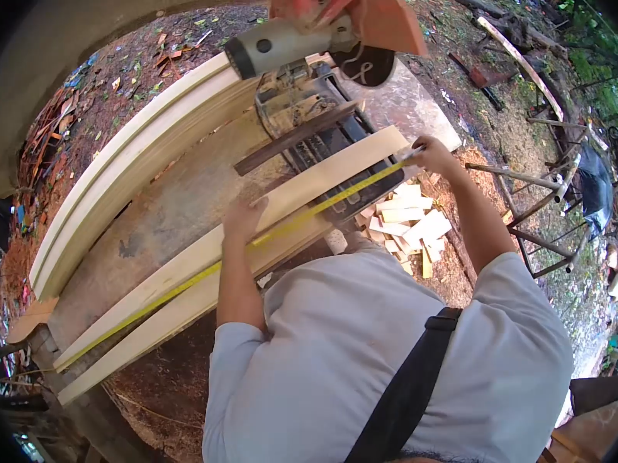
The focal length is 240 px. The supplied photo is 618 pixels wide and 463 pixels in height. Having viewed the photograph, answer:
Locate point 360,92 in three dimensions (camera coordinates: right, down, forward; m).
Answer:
(0.168, -0.463, 0.680)

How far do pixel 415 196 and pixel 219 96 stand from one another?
1.168 m

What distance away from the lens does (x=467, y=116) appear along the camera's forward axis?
150.7 cm

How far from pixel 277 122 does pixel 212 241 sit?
0.365 meters

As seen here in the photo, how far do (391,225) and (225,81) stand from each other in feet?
3.654

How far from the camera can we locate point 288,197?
1.952ft

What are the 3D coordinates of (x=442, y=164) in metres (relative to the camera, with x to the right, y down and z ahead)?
(0.284, -0.143, 0.435)

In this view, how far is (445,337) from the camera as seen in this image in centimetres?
18.1

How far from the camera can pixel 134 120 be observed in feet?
1.752

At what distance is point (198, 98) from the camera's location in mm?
557

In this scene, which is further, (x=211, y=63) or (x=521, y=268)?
(x=211, y=63)

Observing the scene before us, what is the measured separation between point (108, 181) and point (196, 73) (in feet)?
1.377

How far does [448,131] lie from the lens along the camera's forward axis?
66.2cm

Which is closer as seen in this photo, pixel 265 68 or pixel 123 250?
pixel 265 68

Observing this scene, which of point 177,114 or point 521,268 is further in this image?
point 177,114

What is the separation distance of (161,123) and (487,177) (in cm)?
212.9

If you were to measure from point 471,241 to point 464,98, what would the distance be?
1935 mm

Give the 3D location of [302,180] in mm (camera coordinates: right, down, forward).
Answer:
(-17, -130, 594)

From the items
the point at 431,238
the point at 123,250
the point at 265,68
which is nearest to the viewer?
the point at 265,68

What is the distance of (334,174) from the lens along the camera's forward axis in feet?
1.956

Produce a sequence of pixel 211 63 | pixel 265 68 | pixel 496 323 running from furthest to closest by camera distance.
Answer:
pixel 211 63 → pixel 265 68 → pixel 496 323

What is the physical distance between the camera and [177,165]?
677 mm

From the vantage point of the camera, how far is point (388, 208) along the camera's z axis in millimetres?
1283
